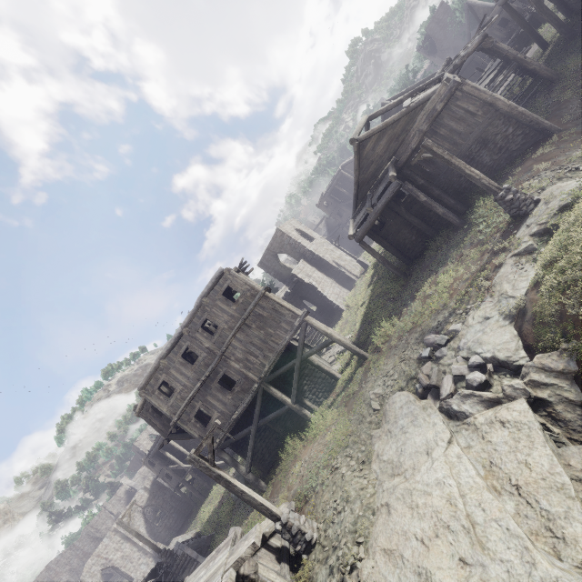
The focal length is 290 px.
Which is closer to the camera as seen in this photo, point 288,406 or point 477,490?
point 477,490

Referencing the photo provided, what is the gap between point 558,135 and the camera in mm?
13594

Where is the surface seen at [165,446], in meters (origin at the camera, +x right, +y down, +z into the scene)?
(-17.15, 21.24, 39.62)

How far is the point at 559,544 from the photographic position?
4738 millimetres

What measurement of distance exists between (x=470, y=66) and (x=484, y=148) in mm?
27676

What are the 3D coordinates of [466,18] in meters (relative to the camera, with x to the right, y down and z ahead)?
(20.75, -32.11, 34.31)

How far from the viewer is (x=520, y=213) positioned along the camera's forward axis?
11242 mm

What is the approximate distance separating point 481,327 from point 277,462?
14541mm

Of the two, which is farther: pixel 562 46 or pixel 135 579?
pixel 135 579

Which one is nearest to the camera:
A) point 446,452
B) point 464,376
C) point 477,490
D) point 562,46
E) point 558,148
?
point 477,490

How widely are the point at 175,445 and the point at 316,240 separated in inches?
1216

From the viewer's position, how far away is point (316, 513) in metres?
10.1

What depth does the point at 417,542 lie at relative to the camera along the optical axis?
6113mm

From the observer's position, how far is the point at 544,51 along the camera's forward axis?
22891mm

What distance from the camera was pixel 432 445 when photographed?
7.85 meters

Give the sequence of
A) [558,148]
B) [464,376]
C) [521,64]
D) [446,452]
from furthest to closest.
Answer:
[521,64] > [558,148] > [464,376] > [446,452]

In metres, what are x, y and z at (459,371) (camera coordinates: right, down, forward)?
(5.41, 2.58, 9.34)

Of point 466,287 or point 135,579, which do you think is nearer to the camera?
point 466,287

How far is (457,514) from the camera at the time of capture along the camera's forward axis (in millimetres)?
5781

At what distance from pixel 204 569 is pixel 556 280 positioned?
34.7ft

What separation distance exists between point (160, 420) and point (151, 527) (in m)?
31.1

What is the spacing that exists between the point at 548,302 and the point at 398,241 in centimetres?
1351

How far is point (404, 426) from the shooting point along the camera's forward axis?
9.59 m
